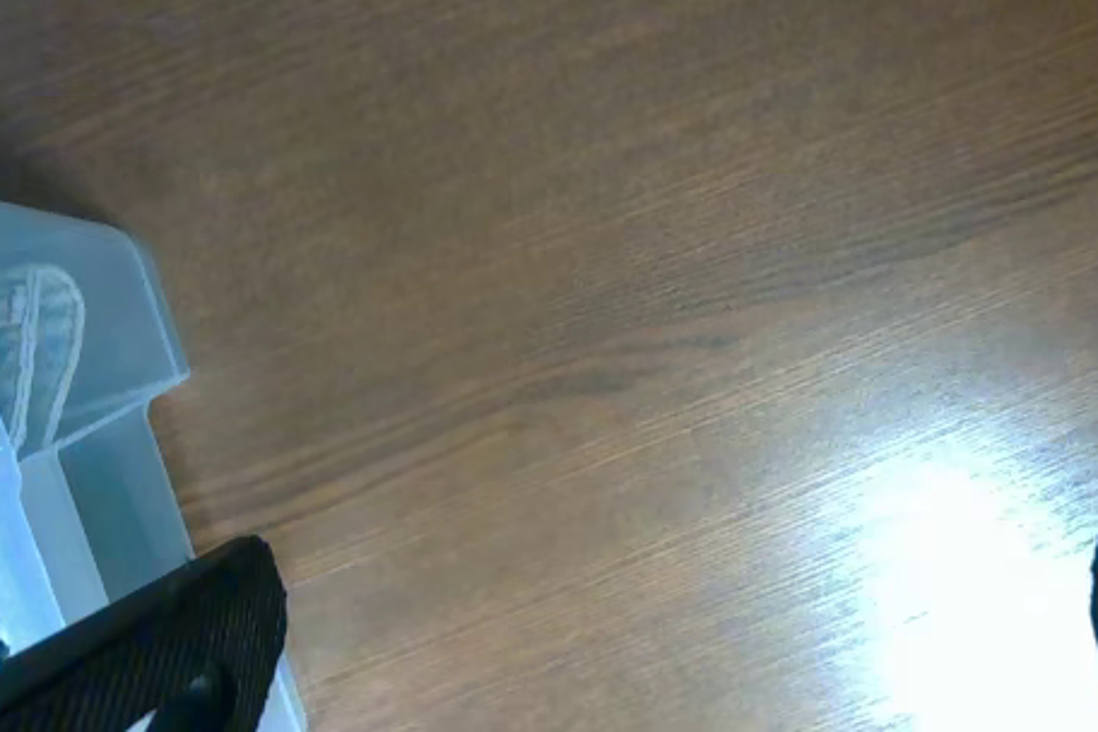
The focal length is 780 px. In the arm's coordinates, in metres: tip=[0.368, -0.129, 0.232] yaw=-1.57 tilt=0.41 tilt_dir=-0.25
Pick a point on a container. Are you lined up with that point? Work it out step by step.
Container: pixel (71, 511)
Where the gripper would land: (599, 359)
Error right in the picture ≈ -0.146 m
Error up in the picture ≈ -0.028 m
Picture right, in the arm's axes = (cos(yaw), sin(yaw)) = (cos(-1.57), sin(-1.57)) = (0.001, -1.000)
Picture up, in the arm's axes = (-sin(yaw), cos(yaw)) = (1.000, 0.001)
Move = error right × picture right + error up × picture up = -0.146 × (0.001, -1.000) + (-0.028) × (1.000, 0.001) = (-0.028, 0.146) m
Goal = tip + move = (0.368, -0.129) + (-0.028, 0.146) = (0.340, 0.017) m
Length of the move = √((-0.028)² + 0.146²) = 0.149 m
Lined up (within 0.02 m)? 0.149 ≥ 0.02, so no
